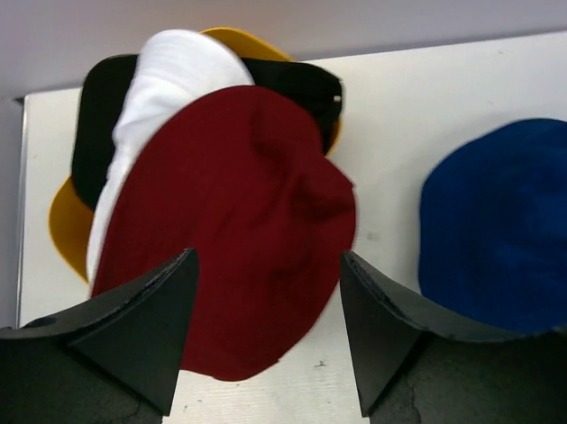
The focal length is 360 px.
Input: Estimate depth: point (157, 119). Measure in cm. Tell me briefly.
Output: The depth of point (157, 119) is 26.3cm.
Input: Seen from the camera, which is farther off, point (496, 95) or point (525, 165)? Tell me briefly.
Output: Of point (496, 95) and point (525, 165), the more distant from the viewpoint is point (496, 95).
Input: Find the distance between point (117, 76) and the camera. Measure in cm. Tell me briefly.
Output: From the viewpoint of this photo, point (117, 76) is 34.9cm away.
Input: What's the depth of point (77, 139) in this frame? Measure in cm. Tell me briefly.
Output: Along the camera's viewing axis, point (77, 139) is 35.7cm out.
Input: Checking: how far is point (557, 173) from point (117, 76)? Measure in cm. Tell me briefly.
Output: Going straight from point (557, 173) to point (117, 76) covers 38.5cm.
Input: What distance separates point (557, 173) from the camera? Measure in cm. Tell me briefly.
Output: The camera sees point (557, 173) at a depth of 24.5cm.
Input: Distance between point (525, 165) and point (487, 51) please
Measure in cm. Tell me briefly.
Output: The direct distance between point (525, 165) and point (487, 51) works out to 29.9cm.
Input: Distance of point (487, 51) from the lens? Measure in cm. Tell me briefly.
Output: The estimated depth of point (487, 51) from the camera is 48.5cm.
